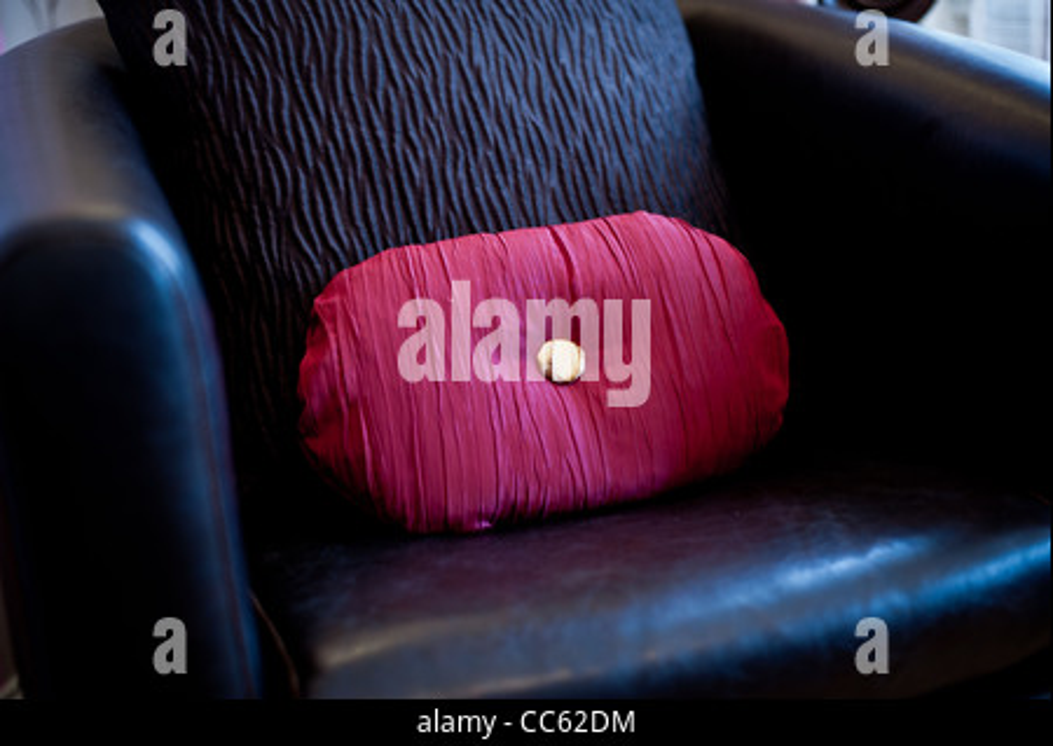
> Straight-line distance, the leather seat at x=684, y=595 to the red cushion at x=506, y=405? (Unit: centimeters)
20.4 centimeters.
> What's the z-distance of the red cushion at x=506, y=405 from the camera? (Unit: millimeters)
1076 millimeters.
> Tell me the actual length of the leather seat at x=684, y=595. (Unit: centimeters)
48.4 centimeters.
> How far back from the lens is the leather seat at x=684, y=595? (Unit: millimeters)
950 millimeters.
